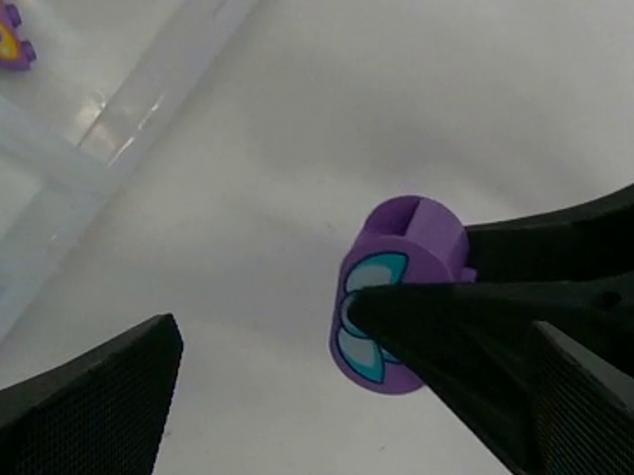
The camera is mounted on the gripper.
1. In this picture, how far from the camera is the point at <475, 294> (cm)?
Close to 19.4 cm.
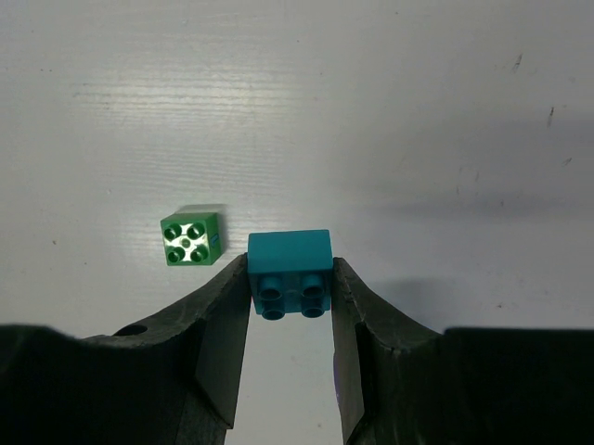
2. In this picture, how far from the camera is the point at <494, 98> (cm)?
Close to 20.9 cm.
